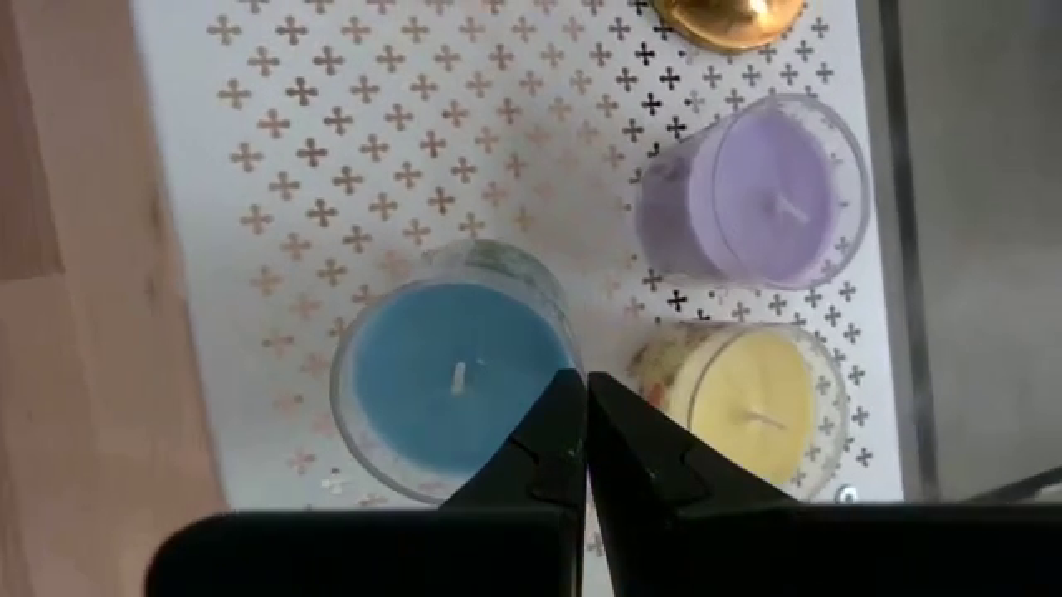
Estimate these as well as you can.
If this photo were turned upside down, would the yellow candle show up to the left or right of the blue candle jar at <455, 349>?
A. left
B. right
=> A.
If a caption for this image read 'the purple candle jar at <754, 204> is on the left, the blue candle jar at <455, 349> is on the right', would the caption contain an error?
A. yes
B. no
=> A.
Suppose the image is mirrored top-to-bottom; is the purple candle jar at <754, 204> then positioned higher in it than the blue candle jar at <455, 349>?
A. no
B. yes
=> A.
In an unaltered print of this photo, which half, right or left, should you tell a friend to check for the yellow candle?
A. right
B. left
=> A.
